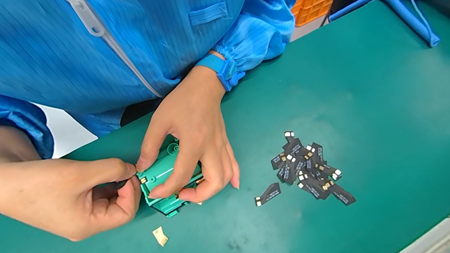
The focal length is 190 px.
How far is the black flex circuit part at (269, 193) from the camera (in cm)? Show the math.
Edge pixels: (255, 202), (279, 186)
Real span ~ 3.6 cm
Span in pixels = sqrt((279 - 255)**2 + (202 - 186)**2) = 29 px
Depth = focal length * real span / span in pixels = 190 * 3.6 / 29 = 23.6 cm
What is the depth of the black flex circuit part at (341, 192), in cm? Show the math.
Edge pixels: (326, 183), (353, 202)
Real span ~ 4.0 cm
Span in pixels = sqrt((353 - 326)**2 + (202 - 183)**2) = 33 px
Depth = focal length * real span / span in pixels = 190 * 4.0 / 33 = 23.0 cm
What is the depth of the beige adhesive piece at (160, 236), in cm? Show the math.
Edge pixels: (154, 229), (164, 246)
Real span ~ 2.3 cm
Span in pixels = sqrt((164 - 154)**2 + (246 - 229)**2) = 20 px
Depth = focal length * real span / span in pixels = 190 * 2.3 / 20 = 21.8 cm
